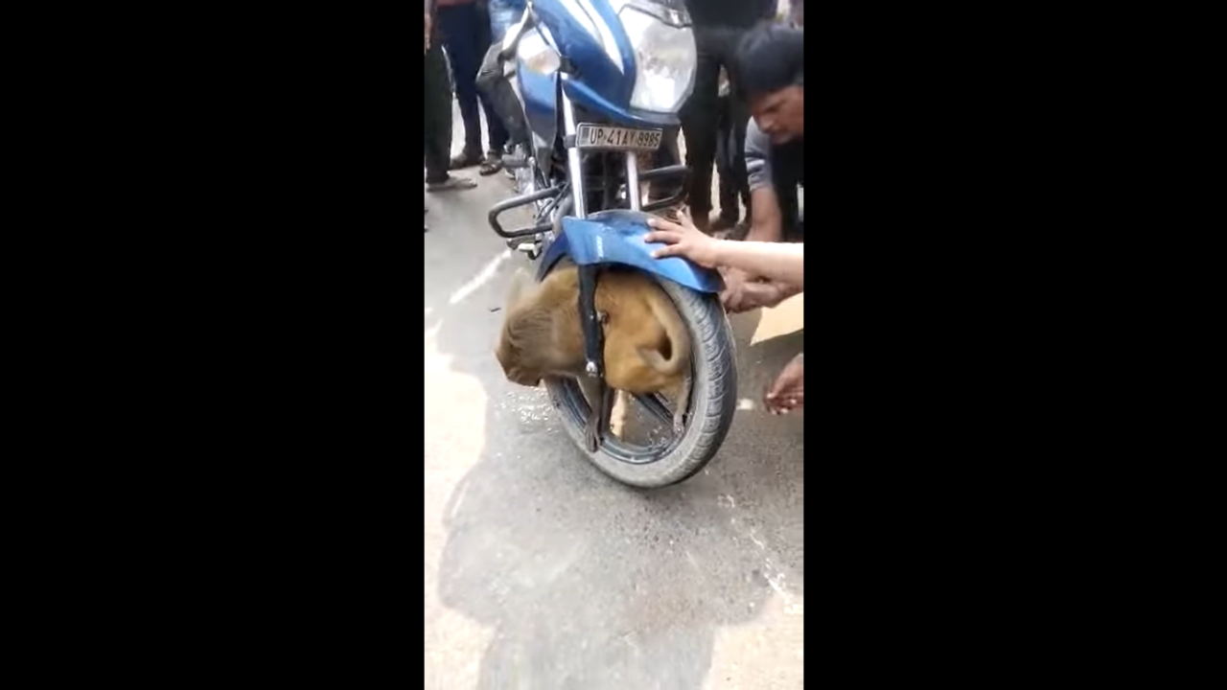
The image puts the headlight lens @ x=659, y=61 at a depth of 1.82 m.
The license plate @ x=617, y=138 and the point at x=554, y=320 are 0.44 m apart.
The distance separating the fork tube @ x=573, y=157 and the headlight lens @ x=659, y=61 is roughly 0.29 m.
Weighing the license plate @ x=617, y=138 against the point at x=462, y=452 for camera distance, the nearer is the license plate @ x=617, y=138.
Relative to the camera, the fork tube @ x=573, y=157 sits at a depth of 1.93 m.
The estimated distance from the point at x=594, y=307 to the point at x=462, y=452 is 0.60 m.
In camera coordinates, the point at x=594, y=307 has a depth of 1.87 m.
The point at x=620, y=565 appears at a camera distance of 1.91 m.
